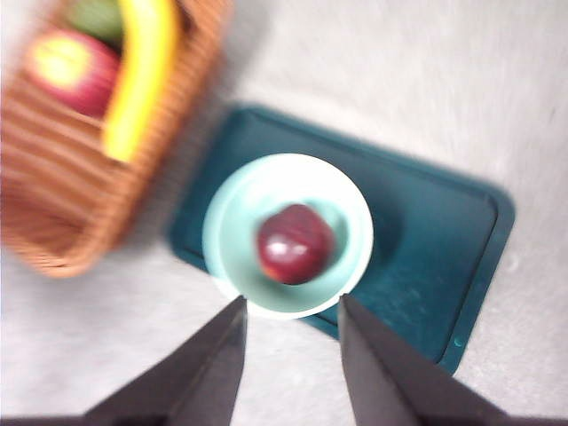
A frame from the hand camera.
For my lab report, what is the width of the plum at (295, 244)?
0.059 metres
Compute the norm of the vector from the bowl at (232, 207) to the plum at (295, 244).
0.064 metres
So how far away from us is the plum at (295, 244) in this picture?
0.285 metres
